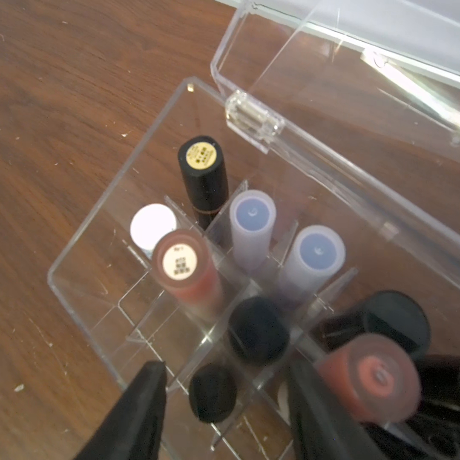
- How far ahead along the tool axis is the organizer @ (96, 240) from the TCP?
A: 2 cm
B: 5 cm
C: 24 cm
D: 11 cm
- D
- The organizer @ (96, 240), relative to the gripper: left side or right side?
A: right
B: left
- B
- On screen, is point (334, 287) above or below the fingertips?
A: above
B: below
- A
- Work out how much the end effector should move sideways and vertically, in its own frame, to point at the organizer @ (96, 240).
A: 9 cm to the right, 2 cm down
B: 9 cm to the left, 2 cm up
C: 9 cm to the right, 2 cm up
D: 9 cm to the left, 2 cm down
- D
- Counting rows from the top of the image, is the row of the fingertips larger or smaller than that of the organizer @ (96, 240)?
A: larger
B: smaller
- A
